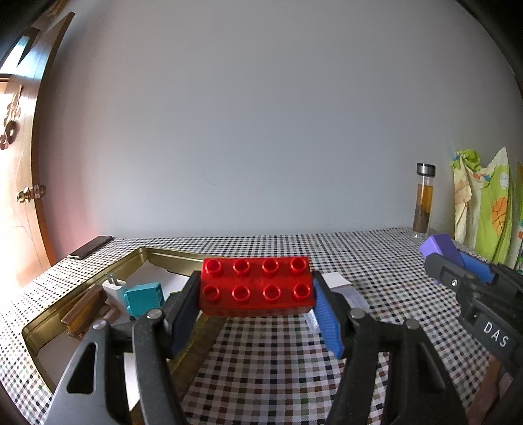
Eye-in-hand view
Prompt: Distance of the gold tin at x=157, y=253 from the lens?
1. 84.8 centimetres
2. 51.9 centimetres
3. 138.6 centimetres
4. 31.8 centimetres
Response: 4.

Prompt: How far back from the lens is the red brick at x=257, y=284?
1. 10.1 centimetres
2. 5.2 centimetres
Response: 1.

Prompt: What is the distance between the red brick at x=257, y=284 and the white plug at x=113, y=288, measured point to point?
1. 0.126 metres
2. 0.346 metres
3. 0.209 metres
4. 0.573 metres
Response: 3.

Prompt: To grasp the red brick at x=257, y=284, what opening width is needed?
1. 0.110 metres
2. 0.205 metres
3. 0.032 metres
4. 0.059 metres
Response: 3.

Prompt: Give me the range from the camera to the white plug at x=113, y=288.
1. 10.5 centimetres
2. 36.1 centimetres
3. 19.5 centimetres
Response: 3.

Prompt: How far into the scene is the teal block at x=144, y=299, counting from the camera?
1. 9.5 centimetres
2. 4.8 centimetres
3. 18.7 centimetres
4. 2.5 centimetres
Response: 3.

